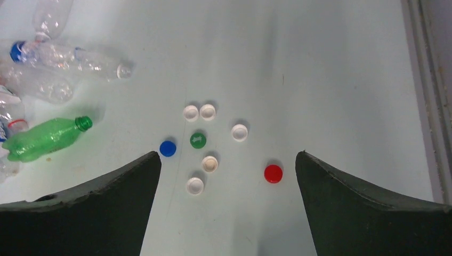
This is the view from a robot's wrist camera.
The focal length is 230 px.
<question>When the green bottle @ (52, 135) is spotted after the white bottle cap @ (239, 132) during a straight side-to-side glance across the photo, toward which side, left or right, is the glance moving?</question>
<answer>left</answer>
<question>To push the green bottle @ (52, 135) toward the white bottle cap @ (239, 132), should I put my hand on the right or left side of the green bottle @ (52, 135), as seen from the camera?</question>
<answer>left</answer>
